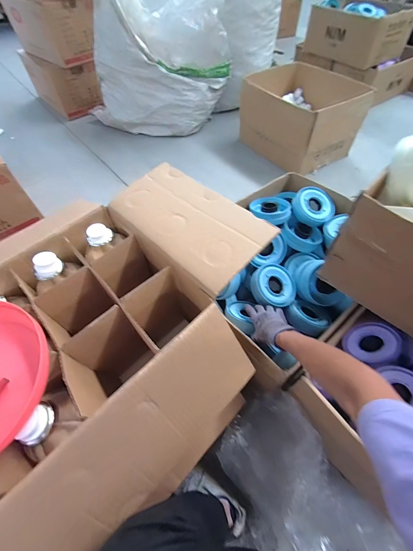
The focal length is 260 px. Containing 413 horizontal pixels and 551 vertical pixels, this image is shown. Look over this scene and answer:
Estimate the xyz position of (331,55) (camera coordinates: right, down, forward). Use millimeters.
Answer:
(848, -1488, 1731)

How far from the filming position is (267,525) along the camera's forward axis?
62.4cm

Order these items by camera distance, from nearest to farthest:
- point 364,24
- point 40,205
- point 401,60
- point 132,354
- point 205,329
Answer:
point 205,329, point 132,354, point 40,205, point 364,24, point 401,60

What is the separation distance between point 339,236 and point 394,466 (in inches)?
16.31

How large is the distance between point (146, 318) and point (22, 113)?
2.383 m

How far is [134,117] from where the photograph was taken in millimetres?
1648

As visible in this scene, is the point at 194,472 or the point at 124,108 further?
the point at 124,108

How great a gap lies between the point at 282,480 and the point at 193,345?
1.677 feet

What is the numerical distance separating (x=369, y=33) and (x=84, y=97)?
6.241 ft

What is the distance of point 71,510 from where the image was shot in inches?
13.66

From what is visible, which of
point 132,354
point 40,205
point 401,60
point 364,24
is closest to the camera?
point 132,354

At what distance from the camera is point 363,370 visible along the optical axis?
346 millimetres

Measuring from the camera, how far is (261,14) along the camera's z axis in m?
1.449

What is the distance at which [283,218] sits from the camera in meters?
0.830

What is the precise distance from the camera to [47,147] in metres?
1.724

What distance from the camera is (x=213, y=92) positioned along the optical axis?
5.351ft

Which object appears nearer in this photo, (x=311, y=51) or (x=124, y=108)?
(x=124, y=108)

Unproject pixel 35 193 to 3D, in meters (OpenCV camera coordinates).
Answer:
(-0.956, -0.458, 1.427)

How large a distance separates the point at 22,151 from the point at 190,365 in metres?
1.989

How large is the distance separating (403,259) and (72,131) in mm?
2146

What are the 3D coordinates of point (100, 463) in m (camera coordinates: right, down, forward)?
(-0.150, 0.268, 0.363)

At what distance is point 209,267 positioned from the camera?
18.00 inches
